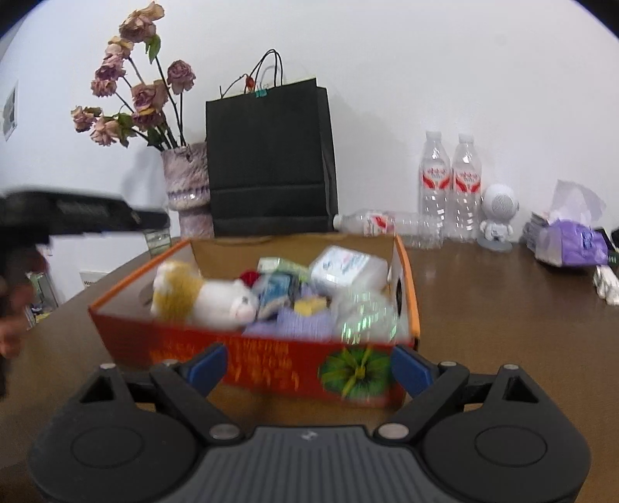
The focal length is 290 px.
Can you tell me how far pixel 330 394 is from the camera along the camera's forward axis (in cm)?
22.0

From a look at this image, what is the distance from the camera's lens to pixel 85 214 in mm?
117

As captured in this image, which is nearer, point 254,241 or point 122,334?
point 122,334

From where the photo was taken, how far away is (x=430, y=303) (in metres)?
0.353

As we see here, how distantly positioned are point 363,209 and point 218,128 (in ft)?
1.201

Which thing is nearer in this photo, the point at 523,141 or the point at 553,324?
the point at 553,324

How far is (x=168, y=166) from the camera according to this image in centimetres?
57.0

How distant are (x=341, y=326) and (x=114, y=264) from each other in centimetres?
109.3

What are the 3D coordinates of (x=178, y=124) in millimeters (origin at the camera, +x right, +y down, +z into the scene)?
(-285, -335, 509)

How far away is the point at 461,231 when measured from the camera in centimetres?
54.8

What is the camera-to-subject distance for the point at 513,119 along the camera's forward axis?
434mm

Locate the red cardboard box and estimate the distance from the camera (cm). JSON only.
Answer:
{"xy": [252, 360], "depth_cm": 21.8}

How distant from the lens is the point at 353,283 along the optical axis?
0.330m

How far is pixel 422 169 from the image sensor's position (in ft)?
1.694

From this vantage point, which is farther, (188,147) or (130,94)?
(130,94)

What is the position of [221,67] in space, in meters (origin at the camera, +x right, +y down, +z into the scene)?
(-0.224, -0.532, 0.551)

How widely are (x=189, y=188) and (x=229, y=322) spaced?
1.423ft

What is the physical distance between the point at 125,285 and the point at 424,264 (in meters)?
0.460
